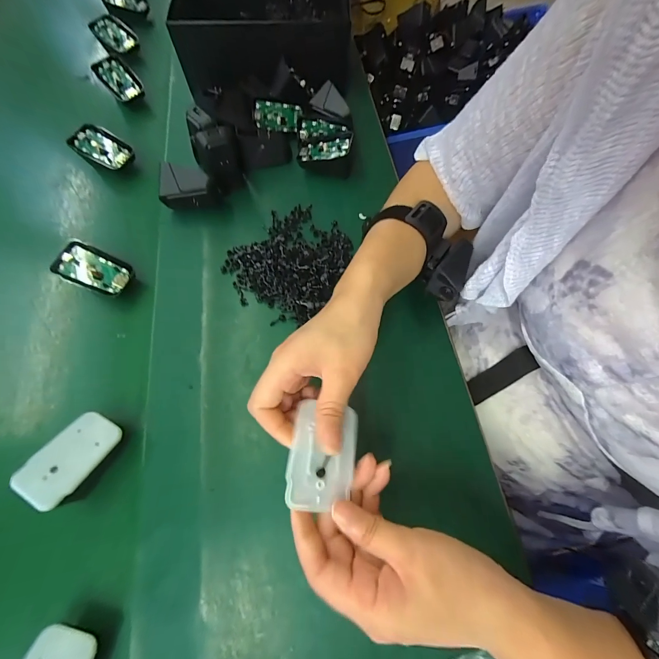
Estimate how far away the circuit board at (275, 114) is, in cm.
40.6
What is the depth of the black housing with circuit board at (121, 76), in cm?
45.1
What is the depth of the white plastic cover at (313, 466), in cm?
21.2
